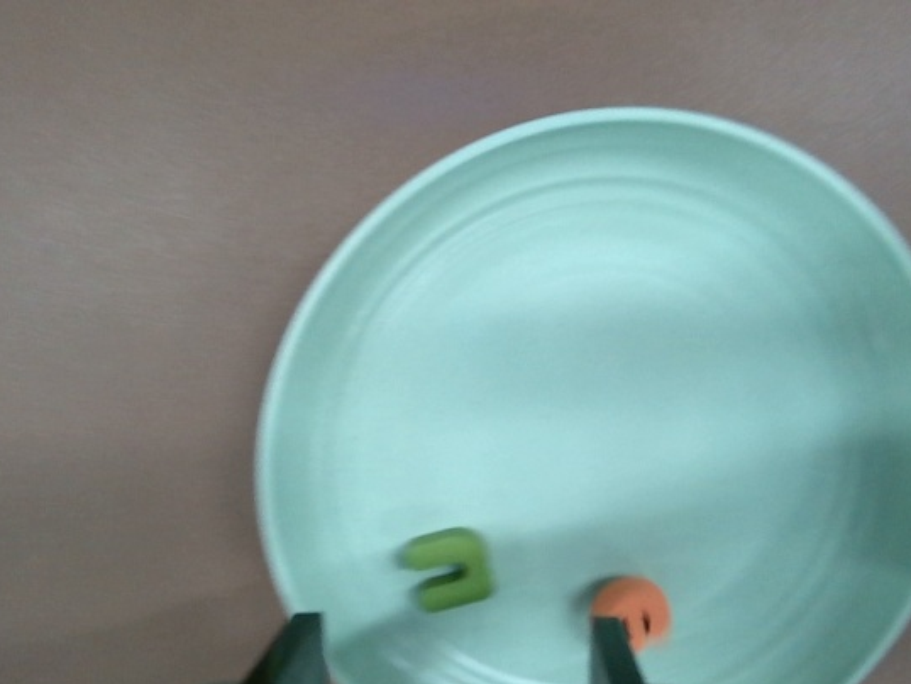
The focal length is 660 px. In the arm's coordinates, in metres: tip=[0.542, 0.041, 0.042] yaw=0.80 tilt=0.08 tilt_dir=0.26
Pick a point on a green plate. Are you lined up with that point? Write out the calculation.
Green plate: pixel (625, 342)
Where the gripper would land: (458, 583)
Gap right in the image ≈ 0.052 m
Gap up in the image ≈ 0.073 m
Image right, in the arm's axes = (cos(yaw), sin(yaw)) = (cos(0.80), sin(0.80)) = (0.697, 0.717)
Image up, in the arm's axes = (-sin(yaw), cos(yaw)) = (-0.717, 0.697)
Move = gap right × image right + gap up × image up = 0.052 × (0.697, 0.717) + 0.073 × (-0.717, 0.697) = (-0.016, 0.088) m
New position = tip + move = (0.542, 0.041) + (-0.016, 0.088) = (0.526, 0.129) m
Length of the move = √((-0.016)² + 0.088²) = 0.089 m
Lined up (within 0.02 m)? 0.089 ≥ 0.02, so no
